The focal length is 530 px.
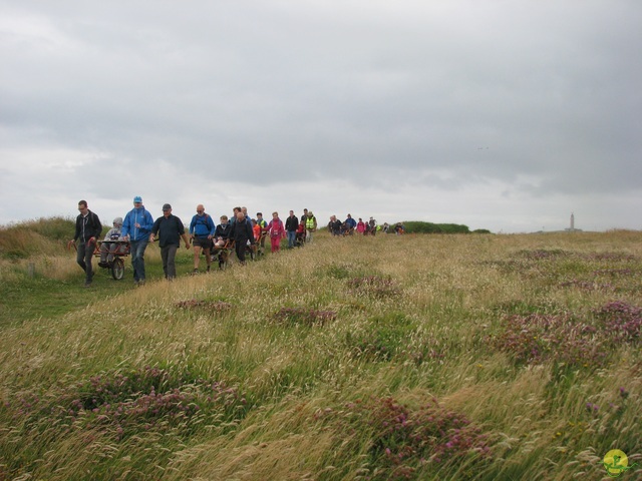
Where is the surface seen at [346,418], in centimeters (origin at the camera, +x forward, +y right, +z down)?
(397, 19, 134)

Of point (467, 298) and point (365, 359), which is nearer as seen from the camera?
point (365, 359)

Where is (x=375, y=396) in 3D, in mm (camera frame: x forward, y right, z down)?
(4297, 446, 1271)

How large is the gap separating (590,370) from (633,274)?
8609 mm

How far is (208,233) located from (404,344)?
12113 mm

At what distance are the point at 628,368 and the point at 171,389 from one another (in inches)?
165

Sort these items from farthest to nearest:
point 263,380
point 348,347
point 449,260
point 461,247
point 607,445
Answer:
point 461,247 > point 449,260 > point 348,347 > point 263,380 > point 607,445

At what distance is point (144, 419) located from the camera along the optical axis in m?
4.00

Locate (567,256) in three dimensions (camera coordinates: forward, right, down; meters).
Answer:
(18.27, 8.53, 0.54)

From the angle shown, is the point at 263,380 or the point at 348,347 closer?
the point at 263,380

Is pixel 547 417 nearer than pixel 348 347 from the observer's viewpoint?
Yes

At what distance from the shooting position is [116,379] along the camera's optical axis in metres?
4.61

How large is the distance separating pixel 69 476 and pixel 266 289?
21.9 feet

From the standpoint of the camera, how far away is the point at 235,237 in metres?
18.3

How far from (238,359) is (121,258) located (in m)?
12.7

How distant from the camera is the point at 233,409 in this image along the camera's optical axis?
426 centimetres

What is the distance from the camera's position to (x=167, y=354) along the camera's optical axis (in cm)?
520

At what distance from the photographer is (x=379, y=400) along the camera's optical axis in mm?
4113

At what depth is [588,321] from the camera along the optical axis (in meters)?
7.02

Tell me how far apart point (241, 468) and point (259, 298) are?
17.9 feet

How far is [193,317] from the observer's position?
24.2 feet

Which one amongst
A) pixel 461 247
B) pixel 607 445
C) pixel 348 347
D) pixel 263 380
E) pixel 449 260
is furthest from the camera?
pixel 461 247

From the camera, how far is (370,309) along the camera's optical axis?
7.91 meters
